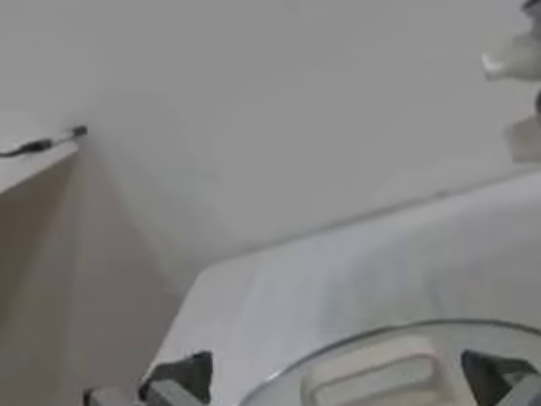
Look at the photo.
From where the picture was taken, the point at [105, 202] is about 83.0 centimetres away.
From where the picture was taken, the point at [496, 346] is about 44.1 centimetres away.
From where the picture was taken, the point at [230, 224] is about 81.7 centimetres away.
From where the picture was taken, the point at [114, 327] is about 88.3 centimetres away.
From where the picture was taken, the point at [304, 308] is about 60.4 centimetres away.
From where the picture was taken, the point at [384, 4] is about 71.5 centimetres away.
